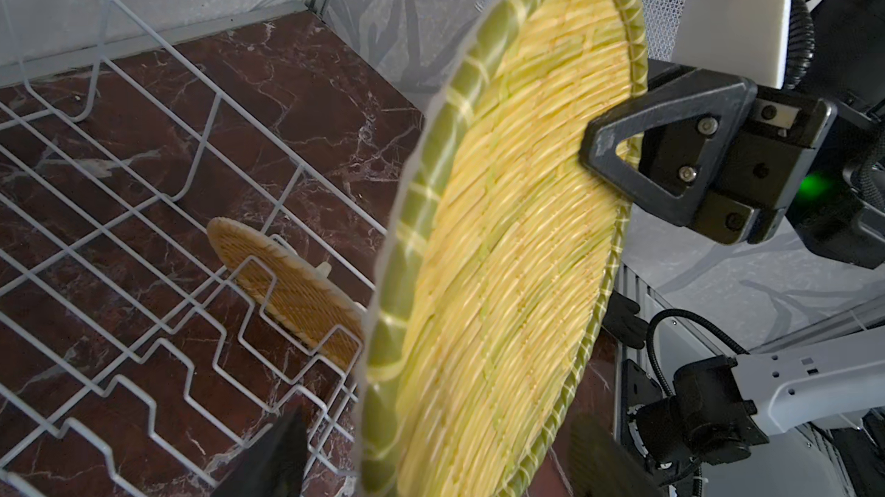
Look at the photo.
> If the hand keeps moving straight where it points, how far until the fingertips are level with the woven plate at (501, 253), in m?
0.043 metres
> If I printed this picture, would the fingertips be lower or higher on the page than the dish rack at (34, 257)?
lower
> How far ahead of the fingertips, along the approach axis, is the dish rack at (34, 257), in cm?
18.9 centimetres
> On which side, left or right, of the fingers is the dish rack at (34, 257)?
left
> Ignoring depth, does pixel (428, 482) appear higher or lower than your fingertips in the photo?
lower
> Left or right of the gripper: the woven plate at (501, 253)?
right
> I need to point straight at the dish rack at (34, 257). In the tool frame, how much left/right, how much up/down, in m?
0.295 metres left / 0.082 metres down
